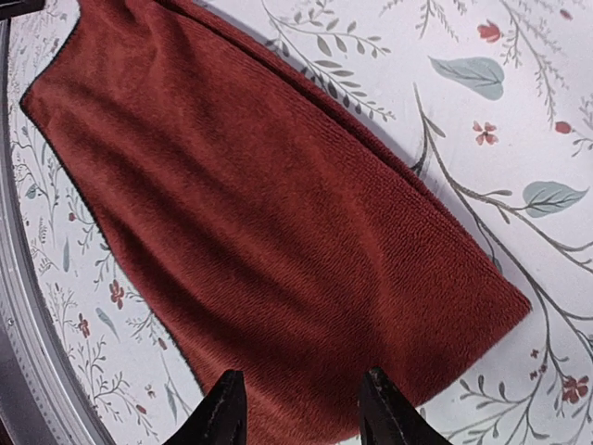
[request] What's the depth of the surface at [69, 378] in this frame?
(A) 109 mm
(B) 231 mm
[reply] (B) 231 mm
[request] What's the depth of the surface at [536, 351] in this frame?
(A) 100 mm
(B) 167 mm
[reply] (A) 100 mm
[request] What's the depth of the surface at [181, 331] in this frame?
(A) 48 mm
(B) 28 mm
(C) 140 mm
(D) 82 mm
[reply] (C) 140 mm
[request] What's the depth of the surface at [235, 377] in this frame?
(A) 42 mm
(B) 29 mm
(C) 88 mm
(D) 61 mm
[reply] (C) 88 mm
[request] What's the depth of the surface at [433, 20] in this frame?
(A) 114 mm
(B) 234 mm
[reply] (A) 114 mm
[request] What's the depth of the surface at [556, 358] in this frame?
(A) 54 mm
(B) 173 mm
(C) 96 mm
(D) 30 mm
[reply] (C) 96 mm
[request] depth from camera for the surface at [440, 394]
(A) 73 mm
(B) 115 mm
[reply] (B) 115 mm
